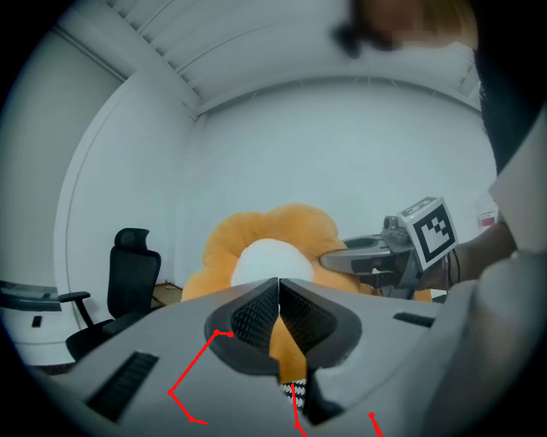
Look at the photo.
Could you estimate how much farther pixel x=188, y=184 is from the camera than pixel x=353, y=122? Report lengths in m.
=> 0.348 meters
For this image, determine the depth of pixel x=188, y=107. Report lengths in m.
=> 1.156 meters
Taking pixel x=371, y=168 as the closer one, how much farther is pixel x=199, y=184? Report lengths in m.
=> 0.397 meters
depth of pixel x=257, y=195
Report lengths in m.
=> 0.899 meters
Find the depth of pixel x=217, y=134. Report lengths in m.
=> 1.199 meters
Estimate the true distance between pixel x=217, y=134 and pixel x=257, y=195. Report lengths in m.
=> 0.951 meters
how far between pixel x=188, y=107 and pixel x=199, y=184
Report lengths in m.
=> 1.123 meters
